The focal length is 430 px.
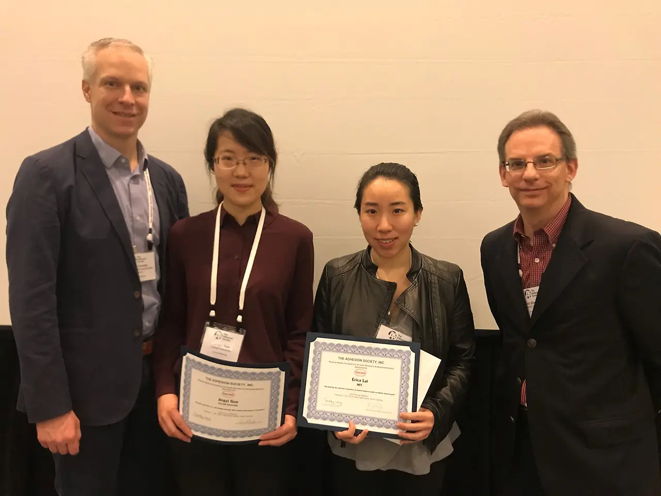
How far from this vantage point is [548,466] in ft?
4.85

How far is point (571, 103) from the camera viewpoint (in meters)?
2.07

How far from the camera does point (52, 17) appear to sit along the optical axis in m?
2.06

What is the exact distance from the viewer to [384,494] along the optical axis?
1.65 meters

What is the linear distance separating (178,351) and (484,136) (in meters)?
1.68

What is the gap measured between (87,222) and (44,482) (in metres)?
1.68

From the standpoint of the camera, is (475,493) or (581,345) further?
(475,493)

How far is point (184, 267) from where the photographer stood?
162 cm

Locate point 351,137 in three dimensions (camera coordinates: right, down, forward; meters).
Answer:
(0.10, -0.54, 2.10)

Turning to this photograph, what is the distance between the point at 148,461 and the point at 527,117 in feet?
6.71

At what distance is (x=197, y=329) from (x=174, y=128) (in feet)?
3.59

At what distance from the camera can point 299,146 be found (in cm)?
211

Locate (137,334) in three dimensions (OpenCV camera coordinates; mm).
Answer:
(-693, 310, 1545)

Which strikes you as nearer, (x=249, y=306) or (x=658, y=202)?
(x=249, y=306)

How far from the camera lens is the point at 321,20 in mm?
2035

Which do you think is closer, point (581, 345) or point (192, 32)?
point (581, 345)

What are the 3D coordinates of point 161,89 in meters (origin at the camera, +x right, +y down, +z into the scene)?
(-0.82, -0.77, 2.09)

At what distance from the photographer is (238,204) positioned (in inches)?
61.2

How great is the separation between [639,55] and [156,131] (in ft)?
7.69

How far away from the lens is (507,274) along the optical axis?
5.15 ft

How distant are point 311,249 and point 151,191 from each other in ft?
2.16
